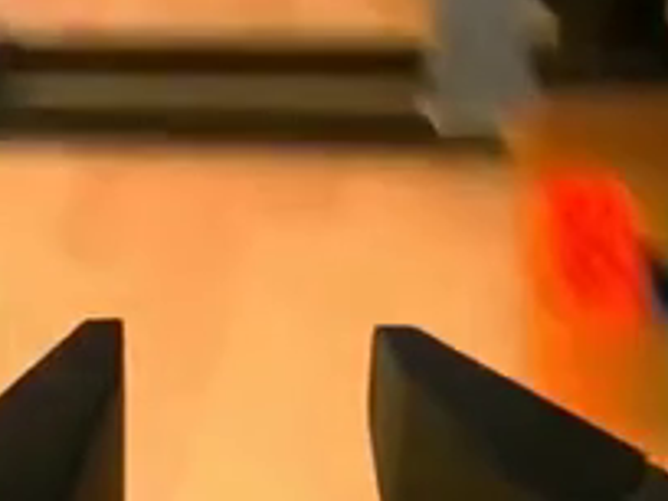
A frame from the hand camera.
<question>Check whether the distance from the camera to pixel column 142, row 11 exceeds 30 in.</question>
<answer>no</answer>
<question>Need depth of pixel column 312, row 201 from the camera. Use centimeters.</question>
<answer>52.5 cm</answer>
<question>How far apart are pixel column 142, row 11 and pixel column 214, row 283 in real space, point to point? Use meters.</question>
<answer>0.234 m</answer>
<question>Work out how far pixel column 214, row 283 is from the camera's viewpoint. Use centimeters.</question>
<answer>48.8 cm</answer>
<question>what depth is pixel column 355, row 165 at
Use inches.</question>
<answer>21.3 in</answer>
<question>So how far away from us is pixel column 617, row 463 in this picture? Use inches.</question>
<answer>3.1 in</answer>
